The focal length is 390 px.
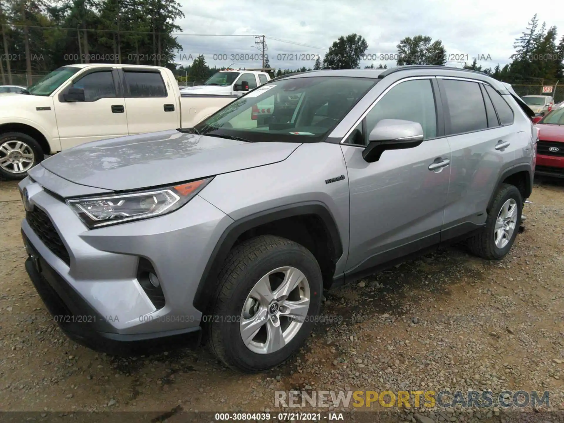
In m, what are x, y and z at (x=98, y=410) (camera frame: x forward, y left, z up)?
(2.02, 0.96, -1.04)

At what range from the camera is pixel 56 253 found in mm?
1962

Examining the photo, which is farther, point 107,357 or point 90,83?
point 90,83

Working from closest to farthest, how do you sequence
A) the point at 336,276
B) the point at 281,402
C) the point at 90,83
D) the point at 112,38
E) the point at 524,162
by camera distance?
the point at 281,402 < the point at 336,276 < the point at 524,162 < the point at 90,83 < the point at 112,38

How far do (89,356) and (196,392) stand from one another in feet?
2.53

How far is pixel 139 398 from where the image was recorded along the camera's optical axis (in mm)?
2107

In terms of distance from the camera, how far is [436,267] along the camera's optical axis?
12.5ft

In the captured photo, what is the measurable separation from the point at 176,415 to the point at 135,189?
1.19 m

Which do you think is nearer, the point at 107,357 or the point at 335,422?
the point at 335,422

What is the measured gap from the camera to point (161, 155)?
88.4 inches

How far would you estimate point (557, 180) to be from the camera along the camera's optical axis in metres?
7.79

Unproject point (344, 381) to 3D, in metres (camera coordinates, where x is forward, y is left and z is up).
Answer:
(2.29, -0.37, -1.01)

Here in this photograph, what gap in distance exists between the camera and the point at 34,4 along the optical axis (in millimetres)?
42000

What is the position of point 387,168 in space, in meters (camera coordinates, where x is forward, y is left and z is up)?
(2.54, -0.69, 0.29)

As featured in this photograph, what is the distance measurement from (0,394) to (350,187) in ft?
7.47

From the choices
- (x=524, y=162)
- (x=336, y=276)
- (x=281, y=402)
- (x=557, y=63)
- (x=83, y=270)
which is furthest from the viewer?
(x=557, y=63)

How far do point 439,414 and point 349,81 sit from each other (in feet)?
7.35

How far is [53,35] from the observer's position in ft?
155

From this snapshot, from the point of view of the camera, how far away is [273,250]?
2.07 meters

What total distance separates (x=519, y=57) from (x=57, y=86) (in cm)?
8138

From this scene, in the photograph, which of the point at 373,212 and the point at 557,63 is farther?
the point at 557,63

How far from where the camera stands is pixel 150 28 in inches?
1866

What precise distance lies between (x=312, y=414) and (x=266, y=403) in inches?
10.2
